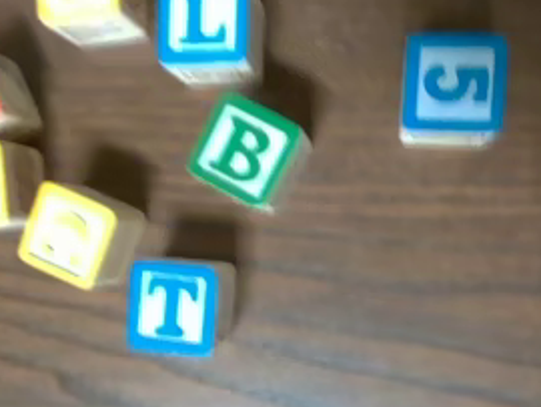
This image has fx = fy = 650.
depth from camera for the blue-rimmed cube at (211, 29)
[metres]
About 0.215 m from the camera.
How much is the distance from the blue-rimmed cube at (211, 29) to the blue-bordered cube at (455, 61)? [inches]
I'd say 3.1 in.
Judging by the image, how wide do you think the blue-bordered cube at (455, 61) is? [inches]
1.2 in, roughly.
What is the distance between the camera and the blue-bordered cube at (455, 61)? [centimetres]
The depth is 20.0 cm.
